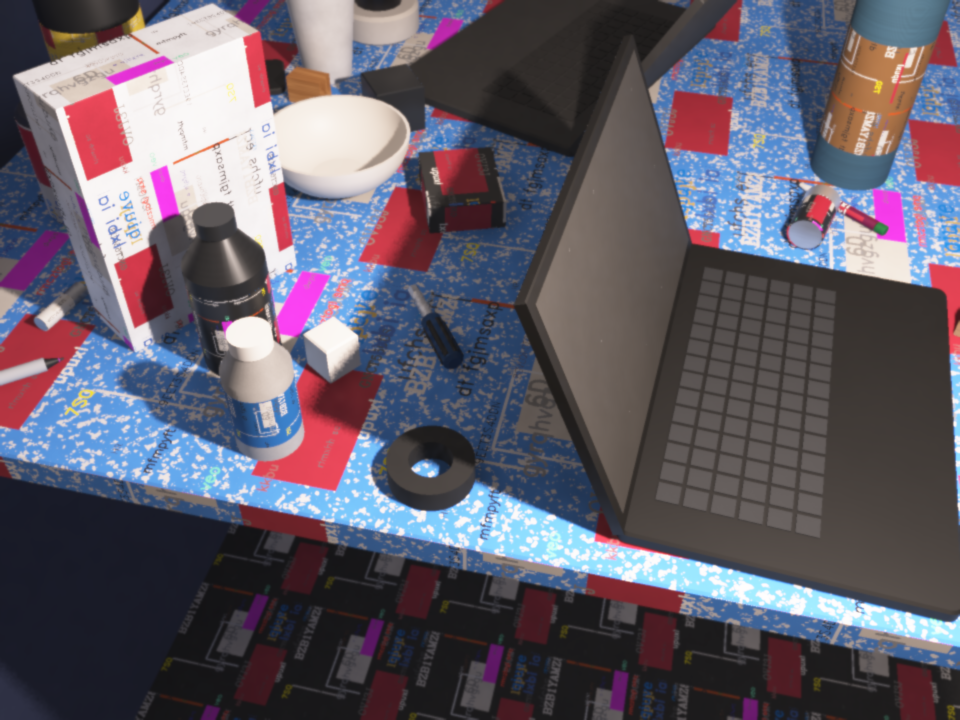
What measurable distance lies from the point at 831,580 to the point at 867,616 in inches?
1.23

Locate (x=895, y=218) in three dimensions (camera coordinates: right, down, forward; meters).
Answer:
(0.393, -0.134, 0.944)

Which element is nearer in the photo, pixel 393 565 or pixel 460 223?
pixel 460 223

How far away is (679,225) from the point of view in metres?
0.860

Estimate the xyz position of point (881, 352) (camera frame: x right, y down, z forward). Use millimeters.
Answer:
(321, -6, 797)

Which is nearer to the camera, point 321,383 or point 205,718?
point 321,383

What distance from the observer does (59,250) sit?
898mm

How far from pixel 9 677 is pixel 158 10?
84.7 cm

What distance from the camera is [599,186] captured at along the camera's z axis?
26.74 inches

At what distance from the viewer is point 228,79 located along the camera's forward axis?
28.83 inches

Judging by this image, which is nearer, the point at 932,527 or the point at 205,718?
the point at 932,527

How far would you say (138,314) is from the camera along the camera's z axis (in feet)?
2.583

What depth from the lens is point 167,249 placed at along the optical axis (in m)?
0.774

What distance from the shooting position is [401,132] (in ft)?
3.196

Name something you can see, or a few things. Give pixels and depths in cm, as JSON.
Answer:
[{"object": "screwdriver", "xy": [437, 332], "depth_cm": 80.1}, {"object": "cube", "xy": [397, 92], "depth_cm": 100.3}]

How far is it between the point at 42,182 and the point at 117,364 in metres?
0.214

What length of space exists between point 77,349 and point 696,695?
116.8 centimetres

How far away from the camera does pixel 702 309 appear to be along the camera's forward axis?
83.2 cm
